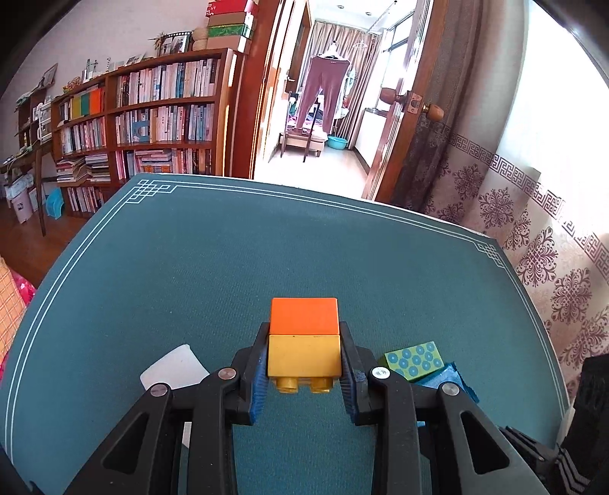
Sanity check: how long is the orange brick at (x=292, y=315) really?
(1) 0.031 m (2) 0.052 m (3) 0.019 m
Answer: (1)
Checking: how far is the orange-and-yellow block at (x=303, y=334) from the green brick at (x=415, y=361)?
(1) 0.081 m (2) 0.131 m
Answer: (2)
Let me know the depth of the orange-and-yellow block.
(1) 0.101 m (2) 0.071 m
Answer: (1)
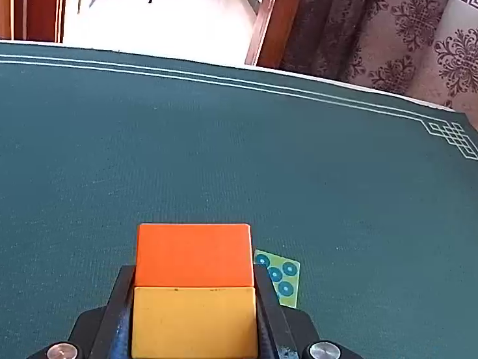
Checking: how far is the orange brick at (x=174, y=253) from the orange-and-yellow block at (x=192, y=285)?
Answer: 0.011 m
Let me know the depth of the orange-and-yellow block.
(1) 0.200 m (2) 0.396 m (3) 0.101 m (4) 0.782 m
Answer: (3)
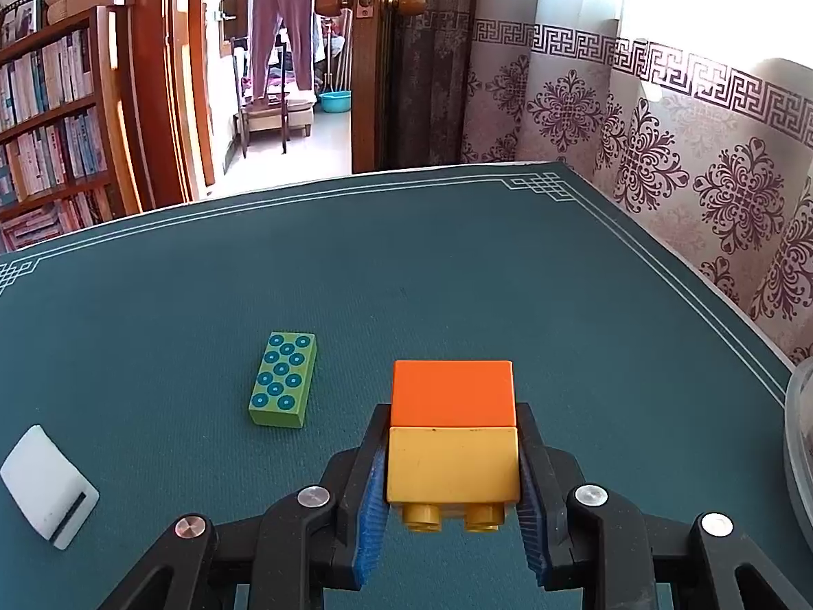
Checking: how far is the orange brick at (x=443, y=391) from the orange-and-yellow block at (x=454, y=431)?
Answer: 0.011 m
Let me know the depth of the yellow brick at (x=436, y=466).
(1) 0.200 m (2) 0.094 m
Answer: (2)
